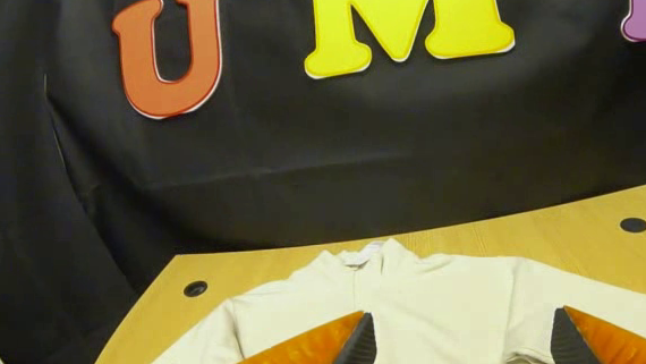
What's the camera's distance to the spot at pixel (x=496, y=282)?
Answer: 16.6 inches
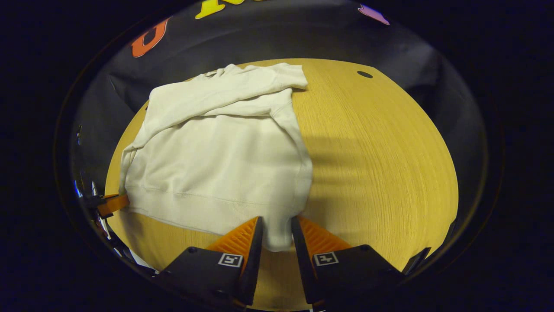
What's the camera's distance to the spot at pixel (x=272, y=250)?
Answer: 4.7 inches
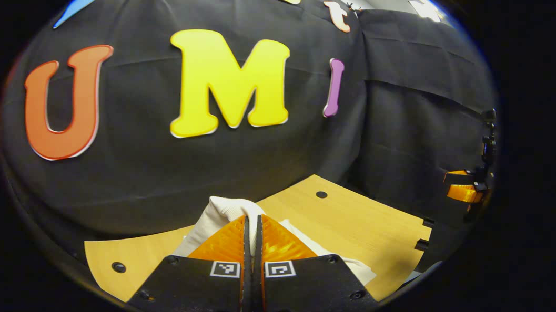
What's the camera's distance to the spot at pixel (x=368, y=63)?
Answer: 28.5 inches
